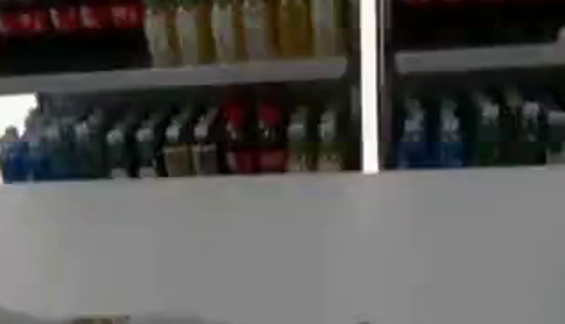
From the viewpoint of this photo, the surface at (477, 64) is one hundred nineteen centimetres away.
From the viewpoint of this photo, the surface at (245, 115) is one hundred thirty-six centimetres away.
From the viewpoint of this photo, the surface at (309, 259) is forty-one centimetres away.
